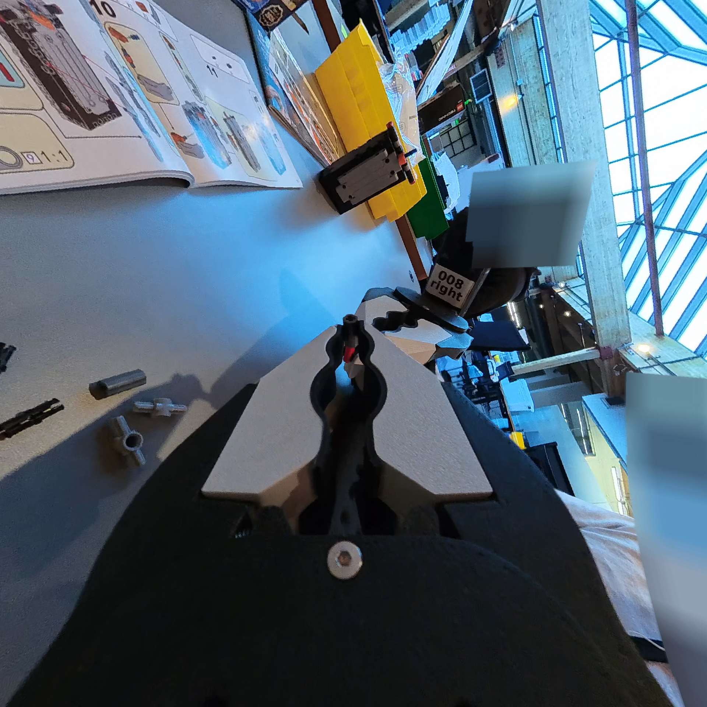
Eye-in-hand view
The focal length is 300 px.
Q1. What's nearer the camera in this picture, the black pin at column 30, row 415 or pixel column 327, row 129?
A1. The black pin at column 30, row 415 is the nearer one.

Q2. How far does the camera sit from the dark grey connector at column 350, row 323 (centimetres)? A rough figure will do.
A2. Approximately 14 cm.

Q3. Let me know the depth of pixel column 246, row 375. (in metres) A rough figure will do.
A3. Maybe 0.20 m.

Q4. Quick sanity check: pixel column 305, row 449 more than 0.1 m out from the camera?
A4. Nope

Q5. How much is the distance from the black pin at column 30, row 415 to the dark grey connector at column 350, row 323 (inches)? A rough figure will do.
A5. Around 5 in.

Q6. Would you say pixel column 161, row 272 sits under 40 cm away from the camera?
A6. Yep

